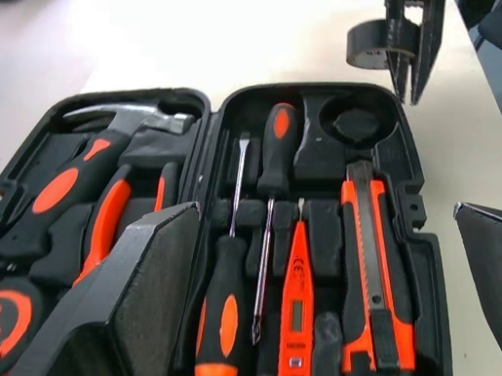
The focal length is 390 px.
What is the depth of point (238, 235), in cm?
24.1
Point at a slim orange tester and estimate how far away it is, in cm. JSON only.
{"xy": [295, 331], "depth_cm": 20.1}
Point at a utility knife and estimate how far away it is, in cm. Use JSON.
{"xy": [371, 282], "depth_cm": 21.5}
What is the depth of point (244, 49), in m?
0.408
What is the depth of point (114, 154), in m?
0.284
